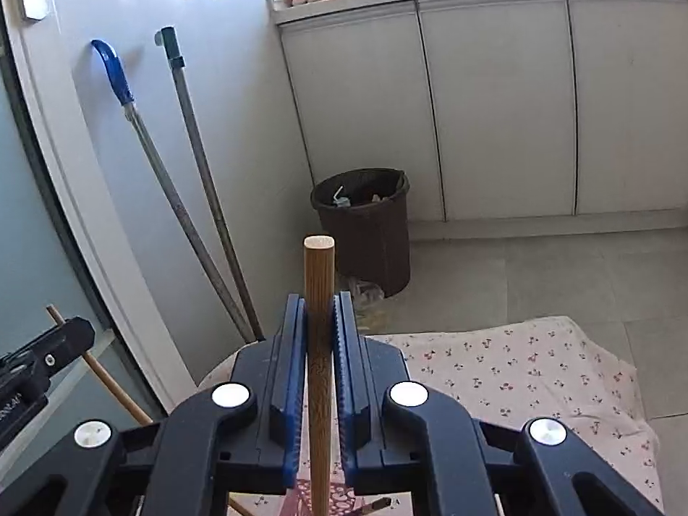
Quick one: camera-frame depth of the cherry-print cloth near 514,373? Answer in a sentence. In this image, the depth of the cherry-print cloth near 514,373 is roughly 52.8 centimeters.
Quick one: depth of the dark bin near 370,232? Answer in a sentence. In this image, the depth of the dark bin near 370,232 is roughly 108.0 centimeters.
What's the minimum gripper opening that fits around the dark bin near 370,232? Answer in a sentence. The real-world width of the dark bin near 370,232 is close to 21.0 centimeters.
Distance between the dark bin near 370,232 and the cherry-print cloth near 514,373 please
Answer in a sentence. The distance of the dark bin near 370,232 from the cherry-print cloth near 514,373 is about 59.0 centimeters.
